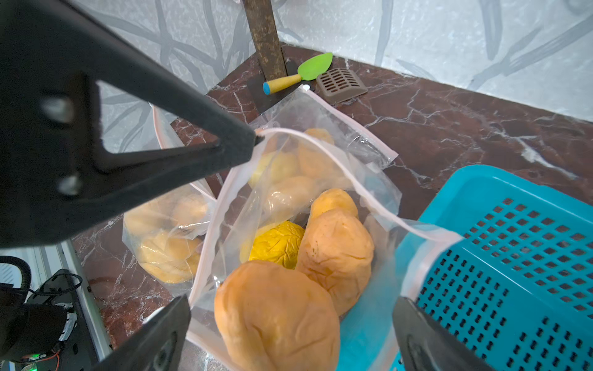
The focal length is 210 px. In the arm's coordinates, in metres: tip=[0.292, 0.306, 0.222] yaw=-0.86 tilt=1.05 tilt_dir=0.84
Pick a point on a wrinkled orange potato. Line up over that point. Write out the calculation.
Wrinkled orange potato: at (275, 312)
Where the gripper would land: (302, 312)
Error right in the image ≈ -0.015 m
Error up in the image ≈ 0.000 m
Image right, in the arm's axes = (cos(yaw), sin(yaw)) = (cos(-0.86), sin(-0.86)) = (0.652, -0.758)
Image up, in the arm's axes = (-sin(yaw), cos(yaw)) = (0.758, 0.652)
Move = error right × image right + error up × image up = -0.015 × (0.652, -0.758) + 0.000 × (0.758, 0.652) = (-0.010, 0.011) m
New position = tip + move = (0.292, 0.306) + (-0.010, 0.011) = (0.282, 0.317) m
Length of the move = √((-0.010)² + 0.011²) = 0.015 m
Lined up already (within 0.02 m)? 0.015 < 0.02, so yes
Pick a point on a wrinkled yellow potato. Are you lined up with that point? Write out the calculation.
Wrinkled yellow potato: at (334, 198)
Where the gripper would land: (302, 312)
Error right in the image ≈ 0.026 m
Error up in the image ≈ 0.105 m
Image right, in the arm's axes = (cos(yaw), sin(yaw)) = (cos(-0.86), sin(-0.86)) = (0.652, -0.758)
Image up, in the arm's axes = (-sin(yaw), cos(yaw)) = (0.758, 0.652)
Move = error right × image right + error up × image up = 0.026 × (0.652, -0.758) + 0.105 × (0.758, 0.652) = (0.097, 0.049) m
New position = tip + move = (0.292, 0.306) + (0.097, 0.049) = (0.389, 0.355) m
Length of the move = √(0.097² + 0.049²) = 0.109 m
Lined up (within 0.02 m)? 0.109 ≥ 0.02, so no
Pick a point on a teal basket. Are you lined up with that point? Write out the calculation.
Teal basket: at (507, 290)
Where the gripper would land: (302, 312)
Error right in the image ≈ 0.217 m
Error up in the image ≈ 0.033 m
Image right, in the arm's axes = (cos(yaw), sin(yaw)) = (cos(-0.86), sin(-0.86)) = (0.652, -0.758)
Image up, in the arm's axes = (-sin(yaw), cos(yaw)) = (0.758, 0.652)
Move = error right × image right + error up × image up = 0.217 × (0.652, -0.758) + 0.033 × (0.758, 0.652) = (0.166, -0.143) m
New position = tip + move = (0.292, 0.306) + (0.166, -0.143) = (0.458, 0.163) m
Length of the move = √(0.166² + (-0.143)²) = 0.219 m
Lined up (within 0.02 m)? 0.219 ≥ 0.02, so no
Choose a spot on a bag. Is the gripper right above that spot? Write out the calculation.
Bag: at (163, 226)
Where the gripper would land: (302, 312)
Error right in the image ≈ -0.180 m
Error up in the image ≈ 0.090 m
Image right, in the arm's axes = (cos(yaw), sin(yaw)) = (cos(-0.86), sin(-0.86)) = (0.652, -0.758)
Image up, in the arm's axes = (-sin(yaw), cos(yaw)) = (0.758, 0.652)
Move = error right × image right + error up × image up = -0.180 × (0.652, -0.758) + 0.090 × (0.758, 0.652) = (-0.049, 0.195) m
New position = tip + move = (0.292, 0.306) + (-0.049, 0.195) = (0.243, 0.501) m
Length of the move = √((-0.049)² + 0.195²) = 0.201 m
Lined up (within 0.02 m)? 0.201 ≥ 0.02, so no
